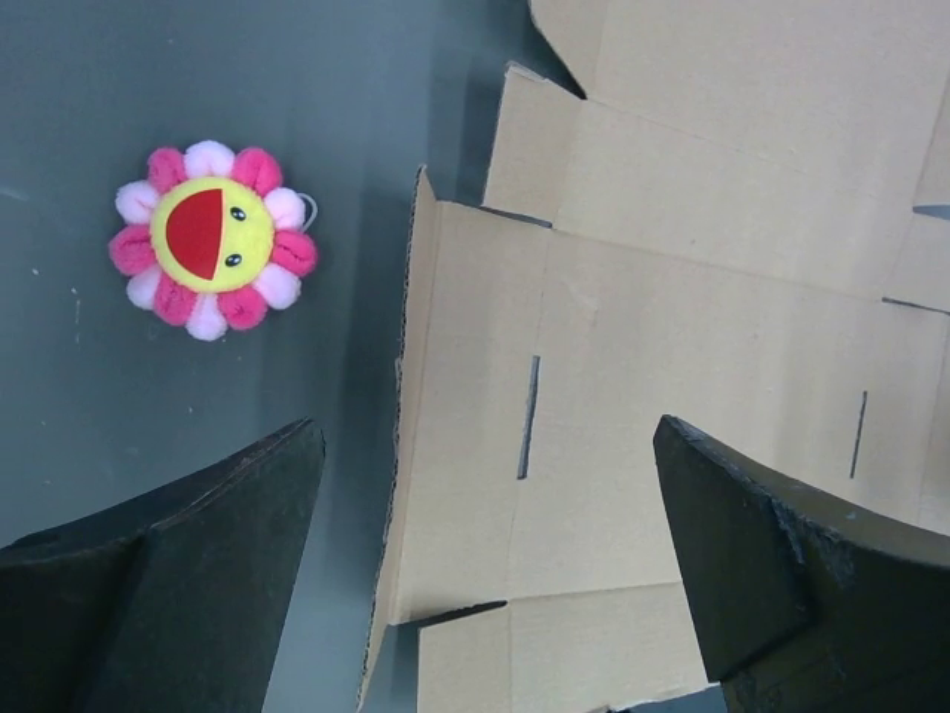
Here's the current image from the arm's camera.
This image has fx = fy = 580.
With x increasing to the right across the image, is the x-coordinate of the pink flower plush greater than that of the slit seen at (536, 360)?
no

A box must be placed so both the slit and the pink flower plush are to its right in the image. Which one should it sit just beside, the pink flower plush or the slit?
the pink flower plush

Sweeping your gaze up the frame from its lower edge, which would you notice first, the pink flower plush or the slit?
the slit

